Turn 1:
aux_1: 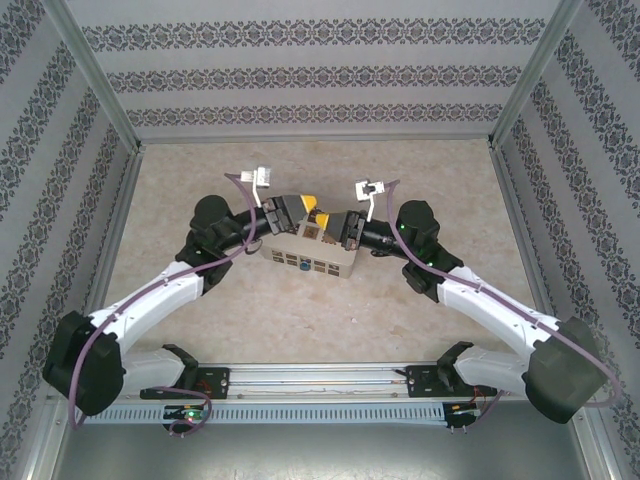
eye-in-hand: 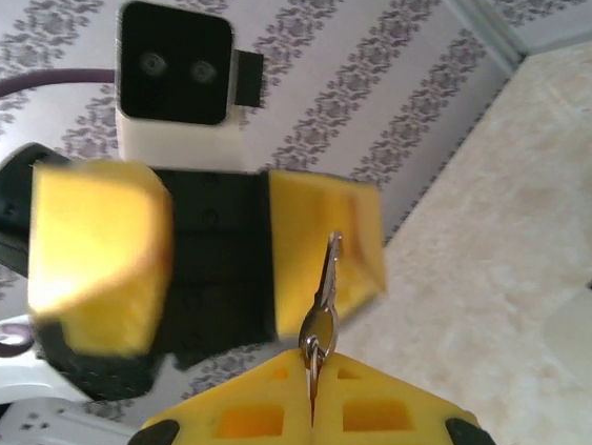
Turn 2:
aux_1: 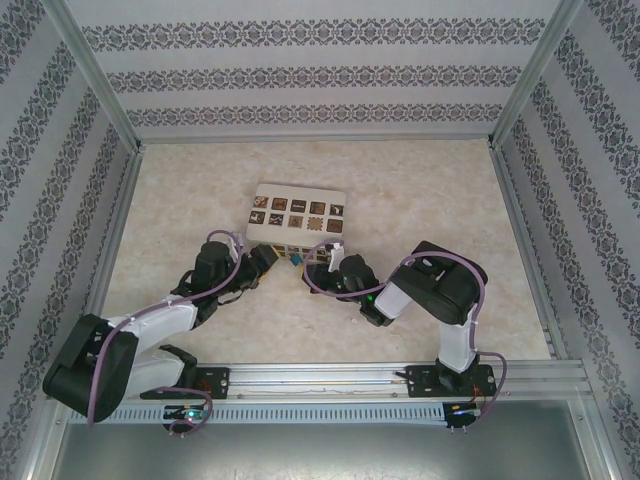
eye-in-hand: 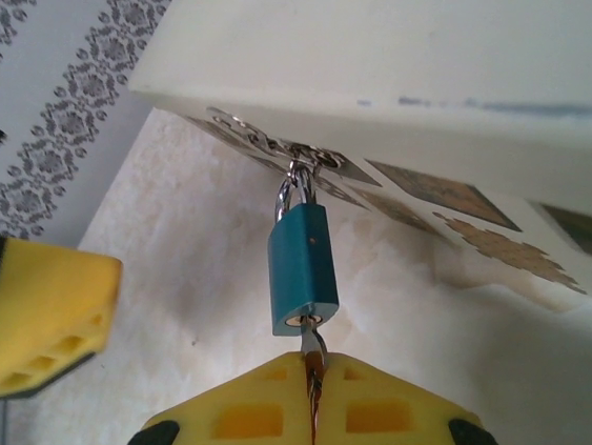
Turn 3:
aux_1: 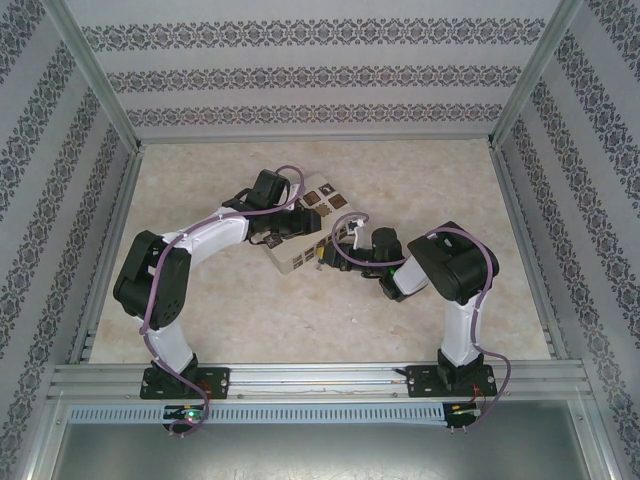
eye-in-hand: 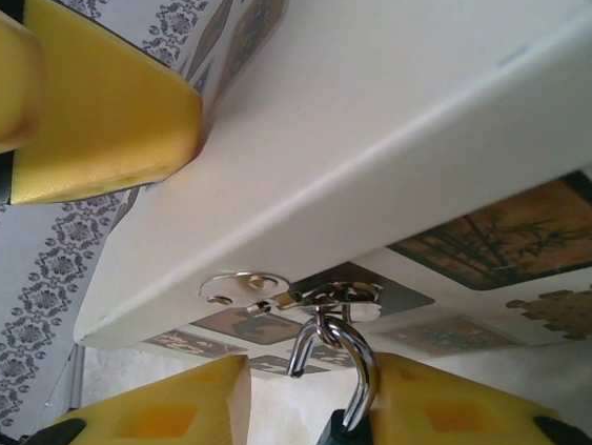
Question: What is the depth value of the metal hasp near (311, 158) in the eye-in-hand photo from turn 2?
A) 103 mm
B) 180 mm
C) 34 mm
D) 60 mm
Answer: A

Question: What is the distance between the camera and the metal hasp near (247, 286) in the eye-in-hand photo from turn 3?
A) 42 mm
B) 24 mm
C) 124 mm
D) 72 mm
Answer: D

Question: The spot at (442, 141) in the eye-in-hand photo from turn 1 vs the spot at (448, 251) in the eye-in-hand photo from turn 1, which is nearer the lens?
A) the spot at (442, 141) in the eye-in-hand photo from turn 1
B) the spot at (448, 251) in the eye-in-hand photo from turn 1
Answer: B

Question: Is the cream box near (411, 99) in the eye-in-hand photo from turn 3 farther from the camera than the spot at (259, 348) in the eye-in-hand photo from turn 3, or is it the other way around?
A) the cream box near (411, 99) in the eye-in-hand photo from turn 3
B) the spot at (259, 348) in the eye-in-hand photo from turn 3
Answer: B

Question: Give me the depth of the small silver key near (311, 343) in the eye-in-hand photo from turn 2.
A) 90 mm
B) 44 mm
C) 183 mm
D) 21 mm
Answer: A

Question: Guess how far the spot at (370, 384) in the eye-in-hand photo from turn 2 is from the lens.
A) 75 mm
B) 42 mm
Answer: A

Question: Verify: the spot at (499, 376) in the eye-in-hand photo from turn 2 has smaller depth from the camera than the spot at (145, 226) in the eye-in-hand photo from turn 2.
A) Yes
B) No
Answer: A

